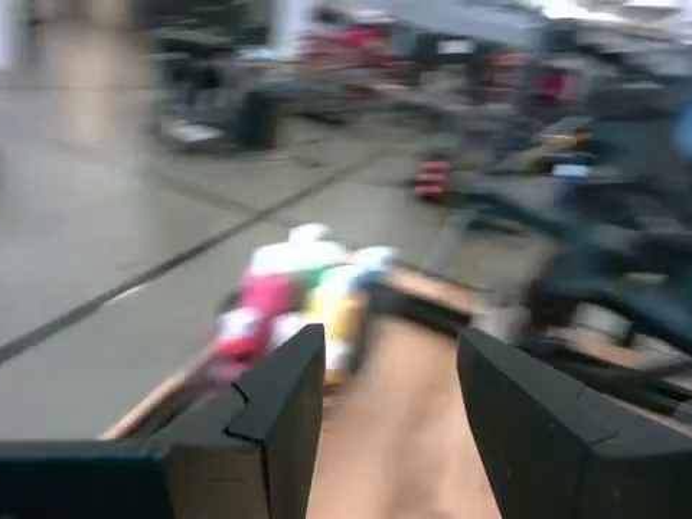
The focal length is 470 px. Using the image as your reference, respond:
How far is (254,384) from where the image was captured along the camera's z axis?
0.248 ft

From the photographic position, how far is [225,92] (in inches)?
163.48

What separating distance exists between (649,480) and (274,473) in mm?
45

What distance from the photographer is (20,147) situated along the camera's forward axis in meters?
3.25

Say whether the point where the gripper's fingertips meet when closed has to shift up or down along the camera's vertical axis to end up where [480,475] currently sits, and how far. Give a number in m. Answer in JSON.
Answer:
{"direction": "down", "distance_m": 0.209}

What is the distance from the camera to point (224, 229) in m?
2.85

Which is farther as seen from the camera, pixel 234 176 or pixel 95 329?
pixel 234 176

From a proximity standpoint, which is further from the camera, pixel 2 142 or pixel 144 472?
pixel 2 142

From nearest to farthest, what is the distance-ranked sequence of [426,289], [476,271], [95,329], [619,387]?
[619,387] < [426,289] < [95,329] < [476,271]

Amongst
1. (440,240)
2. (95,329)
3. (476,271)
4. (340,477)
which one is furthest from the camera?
(440,240)

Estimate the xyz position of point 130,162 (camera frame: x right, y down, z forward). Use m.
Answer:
(-1.620, -0.730, 3.514)

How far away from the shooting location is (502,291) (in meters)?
0.83

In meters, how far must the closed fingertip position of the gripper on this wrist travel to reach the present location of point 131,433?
0.40

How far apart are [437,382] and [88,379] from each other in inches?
55.11

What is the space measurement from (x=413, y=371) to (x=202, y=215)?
2564 mm

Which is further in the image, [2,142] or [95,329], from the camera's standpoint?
[2,142]

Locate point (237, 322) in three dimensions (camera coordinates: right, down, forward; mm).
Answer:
(-112, 65, 482)

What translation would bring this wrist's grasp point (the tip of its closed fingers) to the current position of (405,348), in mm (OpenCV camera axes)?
(75, 108, 564)

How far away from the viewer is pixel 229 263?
2.51 metres

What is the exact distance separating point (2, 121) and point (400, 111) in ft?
11.92

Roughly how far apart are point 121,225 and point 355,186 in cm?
215.2

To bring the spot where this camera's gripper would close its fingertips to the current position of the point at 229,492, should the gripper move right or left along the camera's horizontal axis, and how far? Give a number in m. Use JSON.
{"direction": "left", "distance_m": 0.023}

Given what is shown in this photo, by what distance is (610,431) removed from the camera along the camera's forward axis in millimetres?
60

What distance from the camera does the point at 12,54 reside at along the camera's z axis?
471.0cm

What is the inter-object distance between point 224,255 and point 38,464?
8.545 feet

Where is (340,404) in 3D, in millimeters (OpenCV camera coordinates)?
(-6, 169, 542)

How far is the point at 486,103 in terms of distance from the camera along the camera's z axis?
15.416ft
